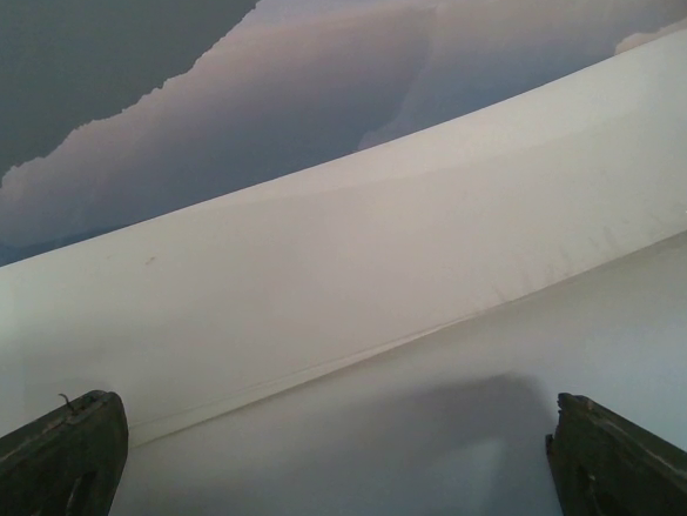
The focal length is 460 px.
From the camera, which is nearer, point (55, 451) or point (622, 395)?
point (55, 451)

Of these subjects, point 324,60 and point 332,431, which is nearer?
point 332,431

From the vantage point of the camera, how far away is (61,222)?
0.371ft

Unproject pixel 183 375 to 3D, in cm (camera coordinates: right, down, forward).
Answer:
(-3.6, 2.6, 10.2)

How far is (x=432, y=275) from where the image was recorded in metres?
0.114

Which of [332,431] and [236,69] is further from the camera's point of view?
[236,69]

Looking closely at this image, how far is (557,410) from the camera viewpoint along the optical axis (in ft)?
0.346

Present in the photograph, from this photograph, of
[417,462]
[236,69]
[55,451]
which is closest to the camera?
[55,451]

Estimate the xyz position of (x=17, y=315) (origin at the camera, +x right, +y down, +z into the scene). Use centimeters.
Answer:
(-7.4, 1.3, 10.2)

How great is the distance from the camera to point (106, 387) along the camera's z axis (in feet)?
0.329

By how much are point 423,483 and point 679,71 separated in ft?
0.450

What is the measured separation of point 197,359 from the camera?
10.4cm

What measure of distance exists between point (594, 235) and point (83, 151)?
13.5cm

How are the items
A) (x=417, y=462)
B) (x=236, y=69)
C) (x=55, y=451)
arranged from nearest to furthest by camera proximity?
(x=55, y=451) < (x=417, y=462) < (x=236, y=69)

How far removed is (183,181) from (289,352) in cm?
5.2

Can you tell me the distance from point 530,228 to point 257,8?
0.101 m

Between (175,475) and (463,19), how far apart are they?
0.145 meters

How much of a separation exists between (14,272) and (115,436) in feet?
0.156

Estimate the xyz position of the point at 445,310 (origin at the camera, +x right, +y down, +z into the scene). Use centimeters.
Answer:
(2.5, 1.3, 11.1)

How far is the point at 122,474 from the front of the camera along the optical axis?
3.83 inches

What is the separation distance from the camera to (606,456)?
75 millimetres

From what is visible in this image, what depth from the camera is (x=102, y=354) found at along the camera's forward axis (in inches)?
4.00

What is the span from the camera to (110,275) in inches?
4.19
